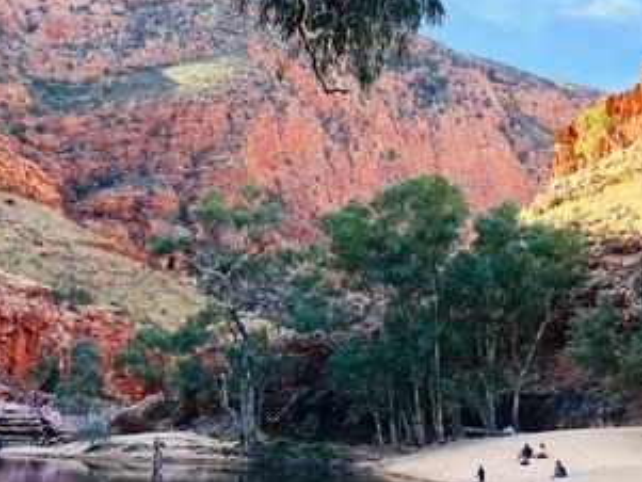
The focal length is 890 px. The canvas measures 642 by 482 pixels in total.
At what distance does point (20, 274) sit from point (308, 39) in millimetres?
61183

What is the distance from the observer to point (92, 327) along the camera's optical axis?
6277cm

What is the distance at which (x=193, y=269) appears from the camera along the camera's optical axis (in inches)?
1771

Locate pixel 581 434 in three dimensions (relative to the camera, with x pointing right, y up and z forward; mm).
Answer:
(9316, -6911, 31459)

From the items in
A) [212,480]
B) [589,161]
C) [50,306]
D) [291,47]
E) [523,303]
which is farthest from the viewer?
[589,161]

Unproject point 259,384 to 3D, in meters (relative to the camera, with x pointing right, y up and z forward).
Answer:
(-3.07, -7.21, 45.03)

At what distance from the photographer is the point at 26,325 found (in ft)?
194

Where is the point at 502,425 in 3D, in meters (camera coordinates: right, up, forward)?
(8.56, -8.71, 41.69)

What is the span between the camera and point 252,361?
142 ft

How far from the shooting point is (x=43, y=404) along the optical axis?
57573 millimetres

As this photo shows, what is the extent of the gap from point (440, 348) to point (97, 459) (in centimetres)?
1744

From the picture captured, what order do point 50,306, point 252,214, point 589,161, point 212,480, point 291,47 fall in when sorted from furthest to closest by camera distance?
point 589,161 → point 50,306 → point 252,214 → point 212,480 → point 291,47

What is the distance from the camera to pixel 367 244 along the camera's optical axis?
130 ft

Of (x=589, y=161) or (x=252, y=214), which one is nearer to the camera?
(x=252, y=214)

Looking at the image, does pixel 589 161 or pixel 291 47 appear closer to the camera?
pixel 291 47

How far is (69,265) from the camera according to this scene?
240 feet

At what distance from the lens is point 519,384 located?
3771cm

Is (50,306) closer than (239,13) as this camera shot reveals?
No

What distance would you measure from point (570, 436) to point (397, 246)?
11085 mm

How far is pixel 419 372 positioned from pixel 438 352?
1.20 meters

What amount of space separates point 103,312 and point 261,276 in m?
22.5

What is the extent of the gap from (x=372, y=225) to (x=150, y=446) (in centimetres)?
1569

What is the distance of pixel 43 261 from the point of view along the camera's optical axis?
71729 mm
